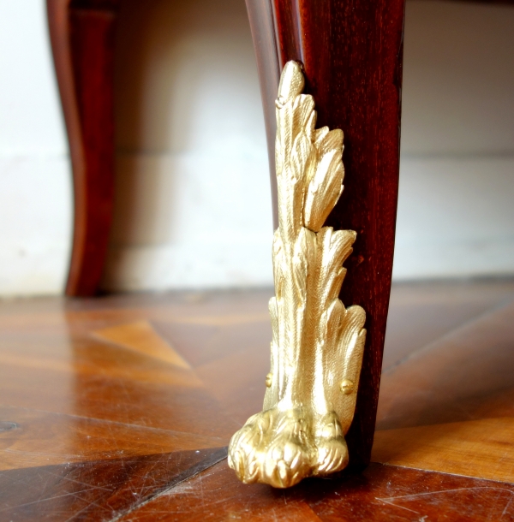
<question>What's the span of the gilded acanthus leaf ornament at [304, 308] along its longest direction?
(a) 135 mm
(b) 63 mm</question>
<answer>(a) 135 mm</answer>
